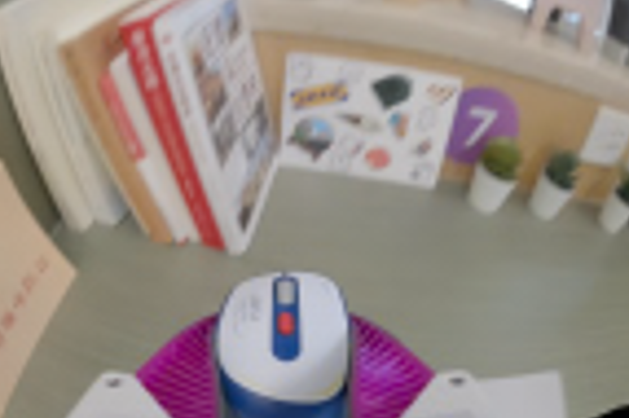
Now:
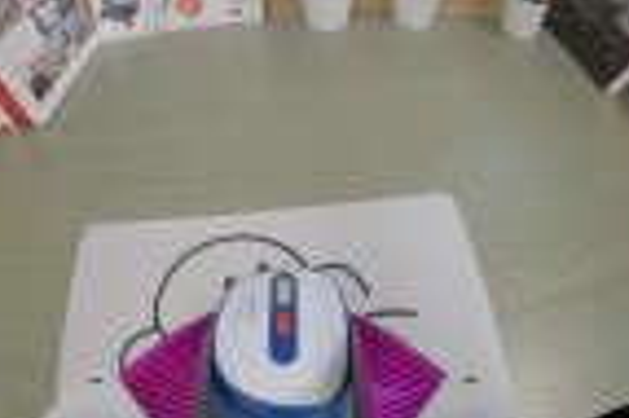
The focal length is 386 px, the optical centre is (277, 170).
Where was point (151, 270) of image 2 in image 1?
out of view
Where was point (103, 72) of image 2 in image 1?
[292, 207]
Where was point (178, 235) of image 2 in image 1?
hidden
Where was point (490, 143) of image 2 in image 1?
[585, 332]
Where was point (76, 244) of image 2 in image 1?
hidden
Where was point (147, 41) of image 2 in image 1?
[326, 178]
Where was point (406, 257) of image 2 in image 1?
[533, 414]
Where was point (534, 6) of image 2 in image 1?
[627, 208]
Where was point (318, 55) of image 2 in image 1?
[482, 238]
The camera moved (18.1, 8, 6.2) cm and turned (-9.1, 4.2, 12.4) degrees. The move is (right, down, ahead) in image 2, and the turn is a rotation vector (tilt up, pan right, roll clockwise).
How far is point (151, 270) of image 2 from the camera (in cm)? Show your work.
Match in image 1: out of view, so can't triangulate
Depth by eye ≈ 23.0 cm
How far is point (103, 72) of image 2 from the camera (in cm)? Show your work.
Match in image 1: (292, 207)
Lens distortion: too large to triangulate
Depth by eye ≈ 39.0 cm
